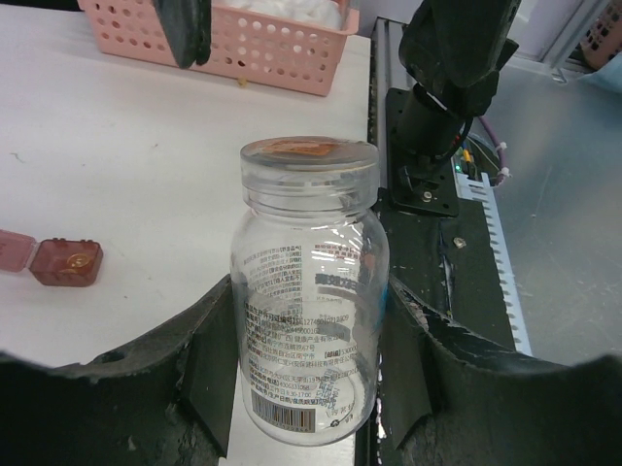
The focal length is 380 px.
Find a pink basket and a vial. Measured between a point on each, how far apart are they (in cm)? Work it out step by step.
Pink basket: at (279, 52), depth ≈ 40.9 cm
Vial: at (309, 251), depth ≈ 9.8 cm
Difference across the image ≈ 20.4 cm
Depth difference = 40.9 - 9.8 = 31.1 cm
Total distance = √(difference across the image² + depth difference²) = √(20.4² + 31.1²) = 37.2 cm
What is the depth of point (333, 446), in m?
0.235
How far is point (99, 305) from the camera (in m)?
0.260
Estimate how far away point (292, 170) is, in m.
0.090
